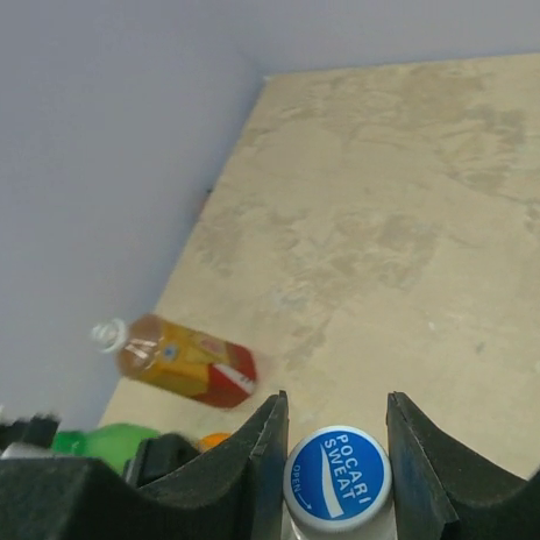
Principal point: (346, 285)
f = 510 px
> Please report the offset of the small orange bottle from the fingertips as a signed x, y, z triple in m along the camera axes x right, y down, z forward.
(-0.163, 0.033, 0.333)
